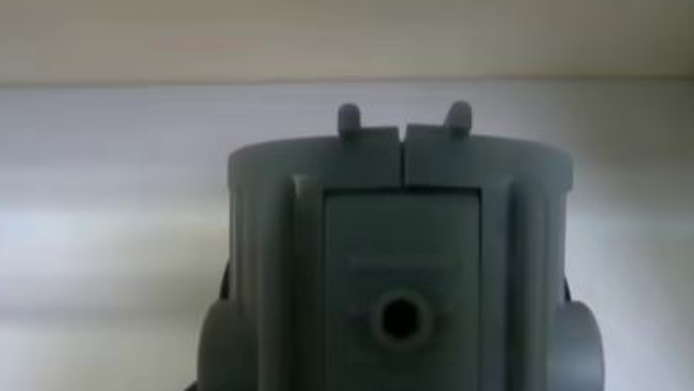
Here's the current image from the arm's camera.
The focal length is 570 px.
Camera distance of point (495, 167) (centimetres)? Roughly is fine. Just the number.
7
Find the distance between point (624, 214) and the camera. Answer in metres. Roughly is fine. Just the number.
0.16
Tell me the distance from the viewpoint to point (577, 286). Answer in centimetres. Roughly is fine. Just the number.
15
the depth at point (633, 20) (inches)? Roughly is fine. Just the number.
7
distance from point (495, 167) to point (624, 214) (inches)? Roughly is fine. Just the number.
4
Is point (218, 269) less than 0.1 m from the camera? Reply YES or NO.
NO.
